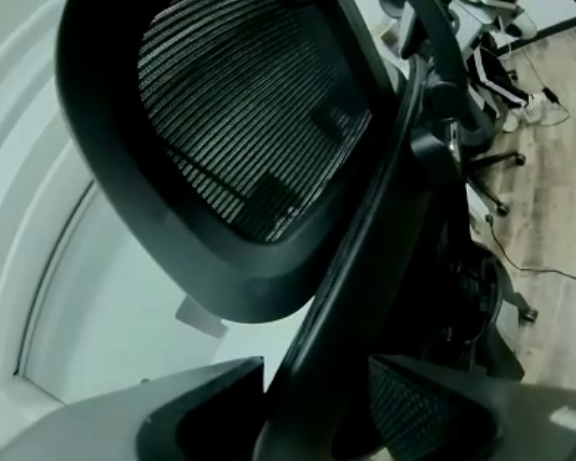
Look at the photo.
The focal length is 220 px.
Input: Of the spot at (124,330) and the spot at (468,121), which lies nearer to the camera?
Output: the spot at (468,121)
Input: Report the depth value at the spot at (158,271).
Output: about 1117 mm
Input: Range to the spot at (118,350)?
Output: about 988 mm
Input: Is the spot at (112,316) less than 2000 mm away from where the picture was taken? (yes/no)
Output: yes
